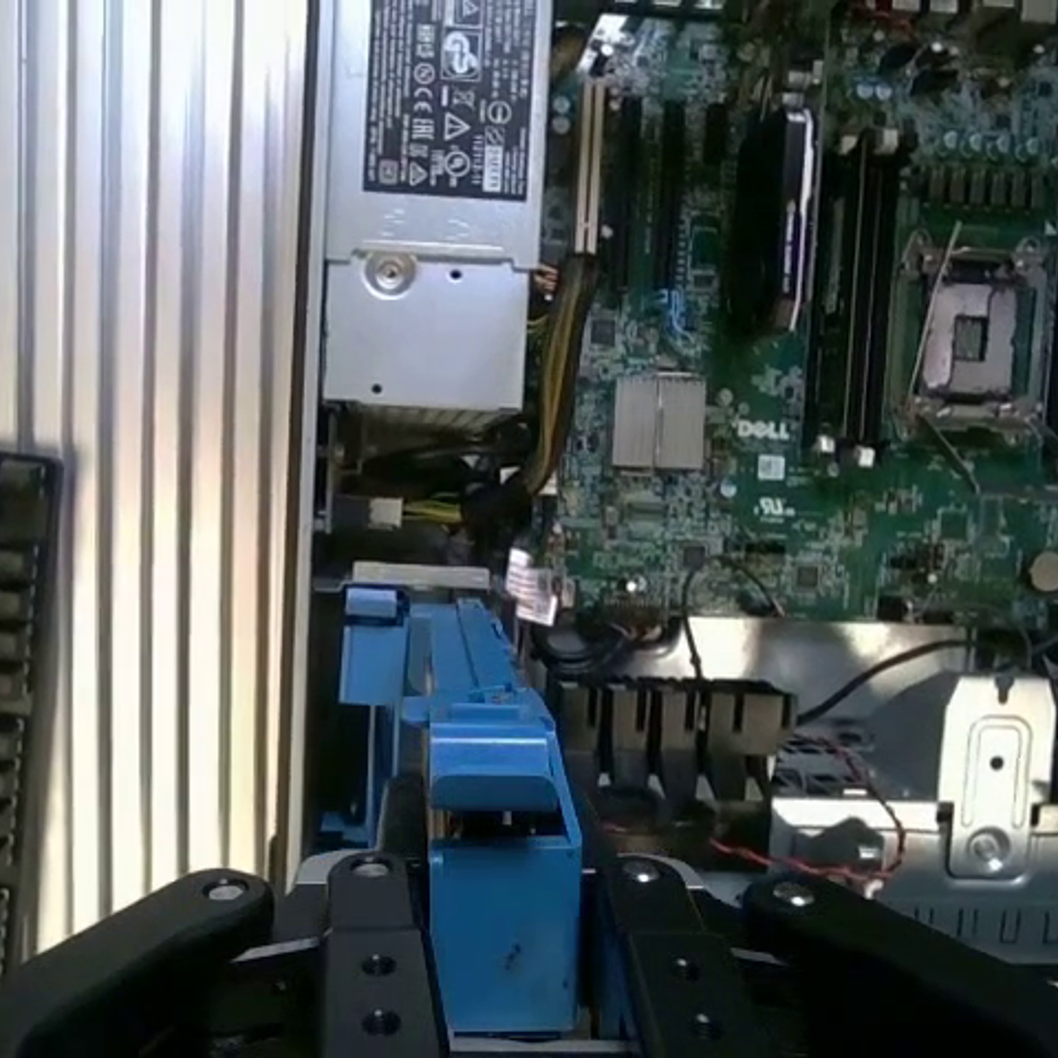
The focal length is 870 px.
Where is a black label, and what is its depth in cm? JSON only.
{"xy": [452, 60], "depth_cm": 26.4}
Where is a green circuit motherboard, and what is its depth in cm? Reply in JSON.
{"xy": [889, 430], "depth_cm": 42.7}
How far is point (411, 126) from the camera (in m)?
0.265
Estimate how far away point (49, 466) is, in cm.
41.5
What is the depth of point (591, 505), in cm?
42.5
